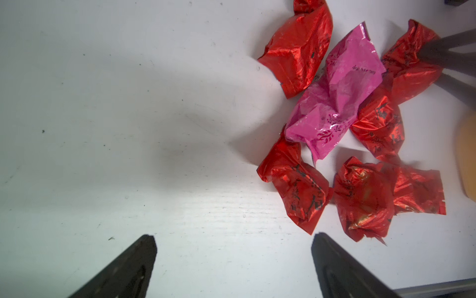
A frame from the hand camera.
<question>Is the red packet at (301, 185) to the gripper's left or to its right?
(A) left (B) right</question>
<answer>(B)</answer>
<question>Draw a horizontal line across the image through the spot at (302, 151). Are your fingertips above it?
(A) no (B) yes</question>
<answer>(A)</answer>
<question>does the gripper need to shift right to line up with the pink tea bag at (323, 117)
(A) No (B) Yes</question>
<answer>(B)</answer>
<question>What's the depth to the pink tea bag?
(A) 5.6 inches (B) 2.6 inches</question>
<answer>(A)</answer>
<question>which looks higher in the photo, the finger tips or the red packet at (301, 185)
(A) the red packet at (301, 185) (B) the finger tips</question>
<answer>(A)</answer>
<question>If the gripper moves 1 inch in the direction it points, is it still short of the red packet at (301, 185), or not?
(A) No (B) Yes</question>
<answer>(B)</answer>
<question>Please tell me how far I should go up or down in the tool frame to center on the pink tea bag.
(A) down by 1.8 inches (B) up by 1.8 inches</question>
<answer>(B)</answer>
